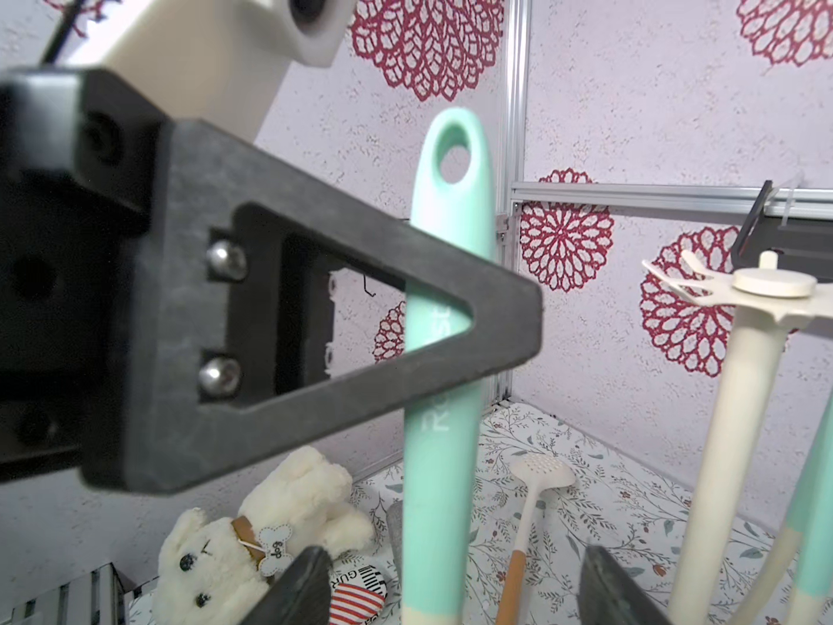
depth to the white teddy bear at x=225, y=557 - 42.9 centimeters.
